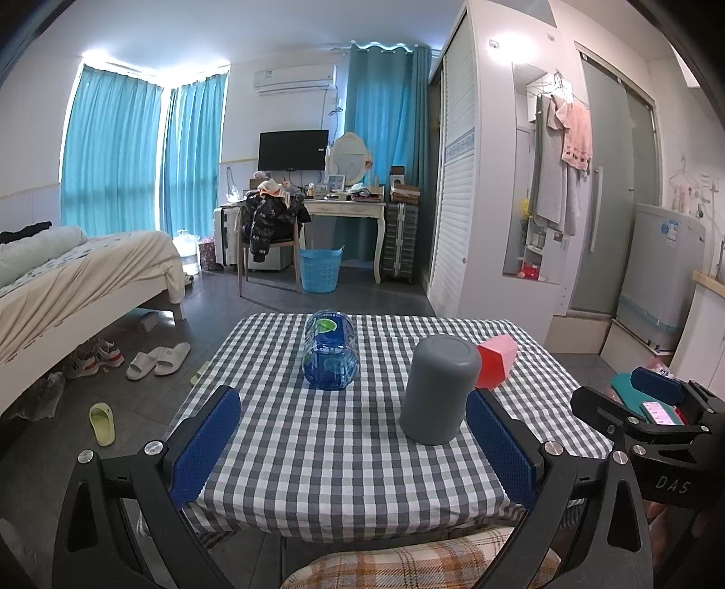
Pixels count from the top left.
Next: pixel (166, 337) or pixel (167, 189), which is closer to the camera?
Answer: pixel (166, 337)
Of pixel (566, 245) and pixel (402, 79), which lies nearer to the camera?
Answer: pixel (566, 245)
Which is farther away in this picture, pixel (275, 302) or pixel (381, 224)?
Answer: pixel (381, 224)
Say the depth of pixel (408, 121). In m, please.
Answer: 2.24
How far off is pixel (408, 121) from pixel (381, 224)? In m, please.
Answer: 1.15
